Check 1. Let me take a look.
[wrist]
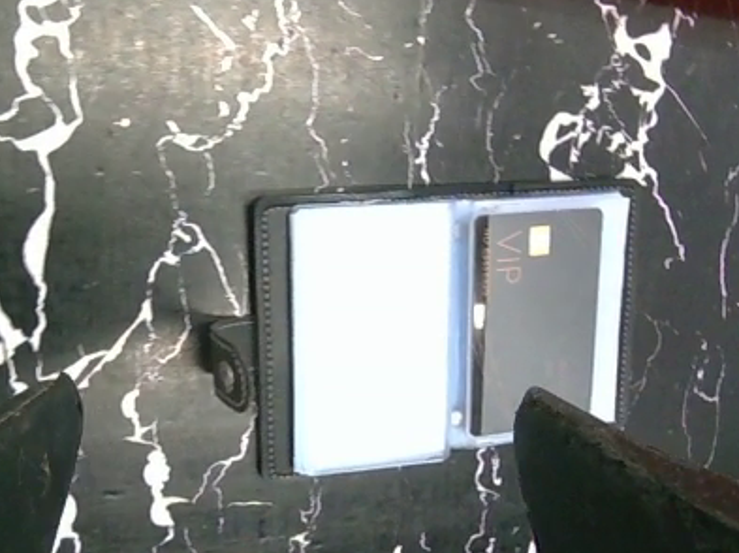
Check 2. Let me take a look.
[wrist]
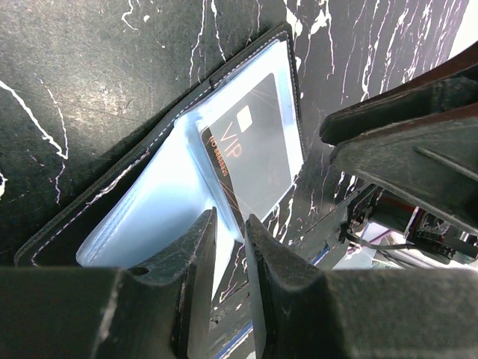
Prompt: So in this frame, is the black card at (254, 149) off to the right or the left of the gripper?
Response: right

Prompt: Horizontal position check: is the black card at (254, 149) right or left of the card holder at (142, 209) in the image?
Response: right

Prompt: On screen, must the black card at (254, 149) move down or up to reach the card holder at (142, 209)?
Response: down

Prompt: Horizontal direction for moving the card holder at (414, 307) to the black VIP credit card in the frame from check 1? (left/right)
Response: right

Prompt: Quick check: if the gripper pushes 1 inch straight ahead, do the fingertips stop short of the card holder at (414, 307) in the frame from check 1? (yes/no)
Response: Yes.

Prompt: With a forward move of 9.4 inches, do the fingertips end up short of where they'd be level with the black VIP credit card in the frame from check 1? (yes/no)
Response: No.

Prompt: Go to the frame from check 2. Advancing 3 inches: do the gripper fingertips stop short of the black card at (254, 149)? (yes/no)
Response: No.

